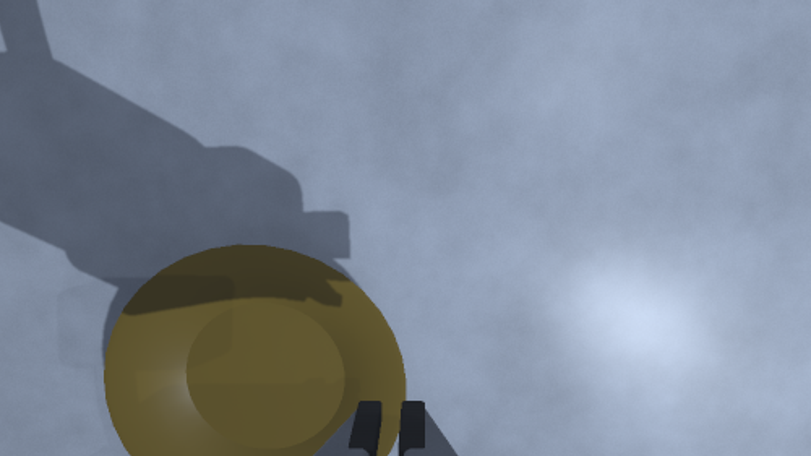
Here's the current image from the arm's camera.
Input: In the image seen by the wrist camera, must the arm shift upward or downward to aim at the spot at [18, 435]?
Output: down
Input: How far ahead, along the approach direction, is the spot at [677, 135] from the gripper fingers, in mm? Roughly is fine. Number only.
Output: 70
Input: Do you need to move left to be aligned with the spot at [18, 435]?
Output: yes
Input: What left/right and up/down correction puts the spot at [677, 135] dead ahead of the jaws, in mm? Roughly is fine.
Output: 136 to the right / 99 up
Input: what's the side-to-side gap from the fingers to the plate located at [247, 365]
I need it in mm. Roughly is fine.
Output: 78 to the left
